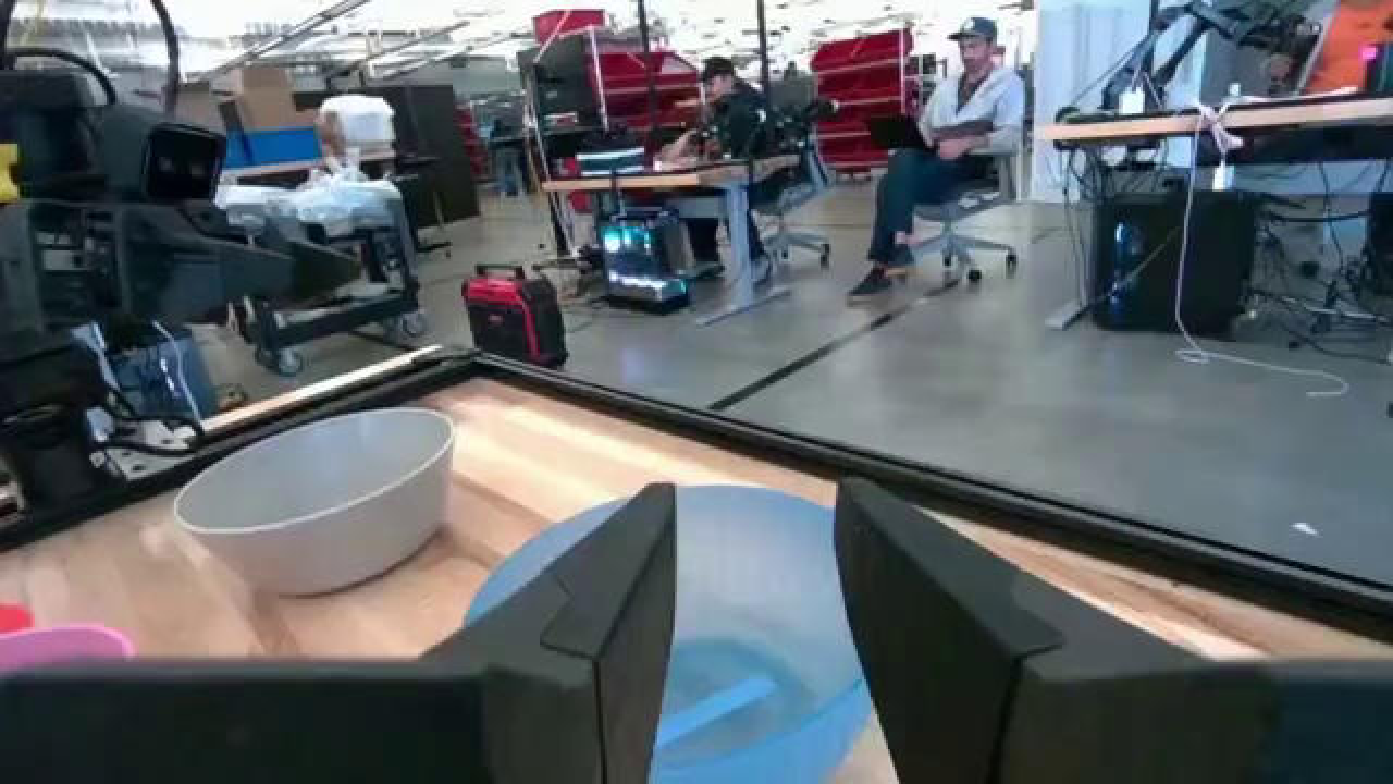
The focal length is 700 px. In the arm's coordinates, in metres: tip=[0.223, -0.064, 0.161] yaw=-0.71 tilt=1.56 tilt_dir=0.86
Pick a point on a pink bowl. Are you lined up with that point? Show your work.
Pink bowl: pixel (79, 641)
Spot straight below the gripper: below the image
Offset right in the image ≈ -0.334 m
Offset up in the image ≈ 0.177 m
Image right, in the arm's axes = (cos(yaw), sin(yaw)) = (cos(-0.71), sin(-0.71)) = (0.758, -0.652)
Image up, in the arm's axes = (-sin(yaw), cos(yaw)) = (0.652, 0.758)
Move = offset right × image right + offset up × image up = -0.334 × (0.758, -0.652) + 0.177 × (0.652, 0.758) = (-0.138, 0.352) m
New position = tip + move = (0.223, -0.064) + (-0.138, 0.352) = (0.085, 0.288) m
Distance to move = √((-0.138)² + 0.352²) = 0.378 m
Lined up (within 0.02 m)? 0.378 ≥ 0.02, so no
